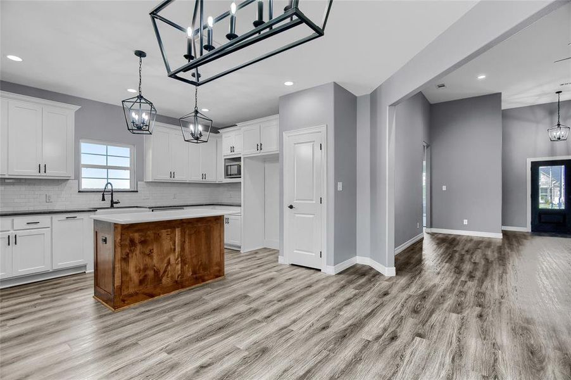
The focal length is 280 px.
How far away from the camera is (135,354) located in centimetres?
212

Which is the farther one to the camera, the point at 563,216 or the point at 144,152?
the point at 563,216

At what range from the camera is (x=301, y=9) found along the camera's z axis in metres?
2.57

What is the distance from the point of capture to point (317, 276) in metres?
4.01

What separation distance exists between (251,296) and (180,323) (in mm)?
868

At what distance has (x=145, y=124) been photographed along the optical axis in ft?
10.3

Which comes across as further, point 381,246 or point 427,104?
point 427,104

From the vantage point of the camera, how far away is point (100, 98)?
15.9 ft

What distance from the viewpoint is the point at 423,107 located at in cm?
672

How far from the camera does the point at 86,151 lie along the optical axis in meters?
4.98

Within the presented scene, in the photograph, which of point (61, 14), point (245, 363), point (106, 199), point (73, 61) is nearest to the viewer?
point (245, 363)

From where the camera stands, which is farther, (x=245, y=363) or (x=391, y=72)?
(x=391, y=72)

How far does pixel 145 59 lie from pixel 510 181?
8803 millimetres

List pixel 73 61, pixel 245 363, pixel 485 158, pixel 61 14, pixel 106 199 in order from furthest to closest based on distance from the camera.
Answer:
pixel 485 158
pixel 106 199
pixel 73 61
pixel 61 14
pixel 245 363

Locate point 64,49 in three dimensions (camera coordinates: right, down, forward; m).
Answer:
(-2.50, -1.59, 3.20)

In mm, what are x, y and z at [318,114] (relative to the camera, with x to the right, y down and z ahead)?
(495, -1148, 4289)

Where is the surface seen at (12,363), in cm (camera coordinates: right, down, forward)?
(-194, 124, 201)

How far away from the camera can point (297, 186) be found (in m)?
4.54

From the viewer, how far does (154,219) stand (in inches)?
118

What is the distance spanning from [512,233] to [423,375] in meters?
7.20

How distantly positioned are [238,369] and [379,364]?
100 centimetres

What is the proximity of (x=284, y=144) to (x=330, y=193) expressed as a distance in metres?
1.16

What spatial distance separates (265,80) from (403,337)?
3526 mm
